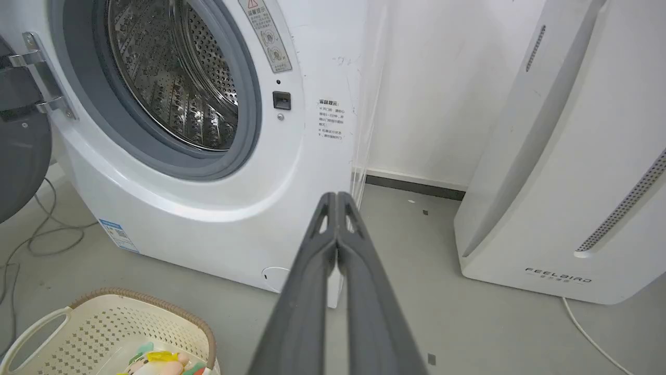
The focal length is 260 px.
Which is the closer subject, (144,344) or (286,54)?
(286,54)

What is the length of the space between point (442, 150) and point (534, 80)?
1.270 ft

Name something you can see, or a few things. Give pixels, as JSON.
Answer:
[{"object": "plush toy", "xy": [156, 363]}]

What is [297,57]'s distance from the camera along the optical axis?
0.885 ft

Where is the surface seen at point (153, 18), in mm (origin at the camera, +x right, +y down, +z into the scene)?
(-416, -389, 578)

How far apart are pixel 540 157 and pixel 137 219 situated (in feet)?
2.71

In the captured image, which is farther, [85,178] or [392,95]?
[392,95]

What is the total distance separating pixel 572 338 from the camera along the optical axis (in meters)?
0.56

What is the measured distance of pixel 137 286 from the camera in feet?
2.05

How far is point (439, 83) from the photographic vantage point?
71.7 cm

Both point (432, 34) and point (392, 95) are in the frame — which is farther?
point (392, 95)

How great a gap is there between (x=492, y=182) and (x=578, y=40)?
294 mm

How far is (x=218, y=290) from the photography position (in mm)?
628

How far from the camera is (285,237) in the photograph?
457 mm

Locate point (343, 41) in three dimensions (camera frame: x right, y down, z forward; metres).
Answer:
(0.012, -0.142, 0.251)

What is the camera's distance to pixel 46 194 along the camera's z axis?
86.4cm

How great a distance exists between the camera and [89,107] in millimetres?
417

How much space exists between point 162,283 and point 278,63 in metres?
0.63
